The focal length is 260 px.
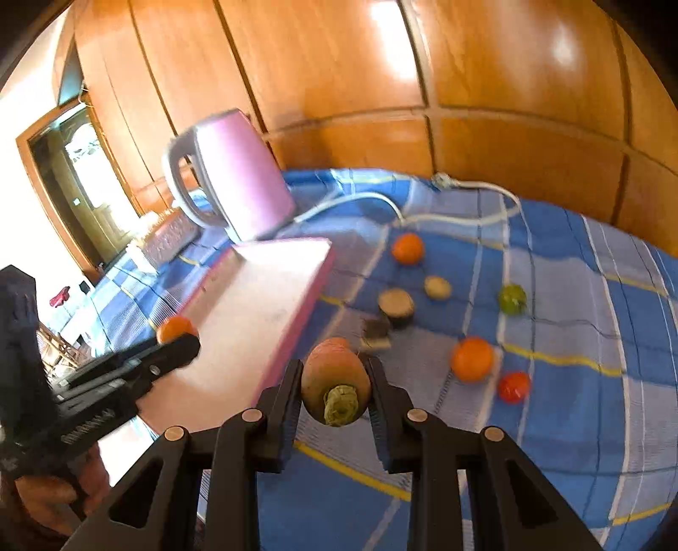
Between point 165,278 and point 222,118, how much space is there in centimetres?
34.7

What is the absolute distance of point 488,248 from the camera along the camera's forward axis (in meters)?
0.301

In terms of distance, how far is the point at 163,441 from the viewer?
0.197 ft

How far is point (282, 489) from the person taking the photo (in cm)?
16.6

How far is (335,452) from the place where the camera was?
0.603 ft

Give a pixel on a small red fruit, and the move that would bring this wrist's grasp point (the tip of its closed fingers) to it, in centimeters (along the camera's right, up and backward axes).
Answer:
(514, 387), offset (14.4, -3.7, -3.4)

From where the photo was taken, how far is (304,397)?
10.1 centimetres

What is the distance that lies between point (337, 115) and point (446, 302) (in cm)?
41.5

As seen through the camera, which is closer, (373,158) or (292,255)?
(292,255)

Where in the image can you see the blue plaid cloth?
(572, 297)

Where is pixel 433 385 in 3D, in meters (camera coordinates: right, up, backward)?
(0.087, -0.079, -0.206)

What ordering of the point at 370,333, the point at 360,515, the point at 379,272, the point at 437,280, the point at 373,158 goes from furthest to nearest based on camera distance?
the point at 373,158 > the point at 379,272 > the point at 437,280 > the point at 370,333 > the point at 360,515

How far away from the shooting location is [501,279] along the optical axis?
0.265 metres

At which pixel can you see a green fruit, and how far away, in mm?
[512, 299], 219 mm

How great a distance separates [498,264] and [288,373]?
0.971ft

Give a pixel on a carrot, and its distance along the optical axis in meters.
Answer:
[337,382], 0.097 meters

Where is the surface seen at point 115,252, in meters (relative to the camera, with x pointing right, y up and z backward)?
(-3.423, 0.672, -2.997)

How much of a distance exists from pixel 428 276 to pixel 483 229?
123 mm

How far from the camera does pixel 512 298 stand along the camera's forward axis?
218 mm

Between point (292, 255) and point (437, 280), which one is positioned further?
point (292, 255)

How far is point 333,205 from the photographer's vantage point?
0.469 m

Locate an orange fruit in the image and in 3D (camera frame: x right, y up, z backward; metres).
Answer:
(471,359), at (0.111, -0.052, -0.185)
